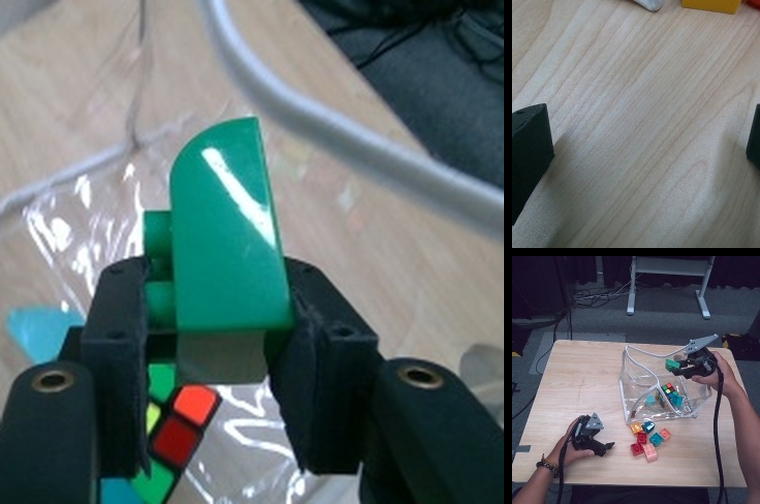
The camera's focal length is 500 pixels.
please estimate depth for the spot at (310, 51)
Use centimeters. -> 43.2
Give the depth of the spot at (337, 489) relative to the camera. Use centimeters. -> 26.7
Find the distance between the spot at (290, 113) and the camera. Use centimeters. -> 11.2
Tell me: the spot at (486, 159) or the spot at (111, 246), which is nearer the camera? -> spot at (111, 246)
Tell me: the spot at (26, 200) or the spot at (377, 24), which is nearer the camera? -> spot at (26, 200)
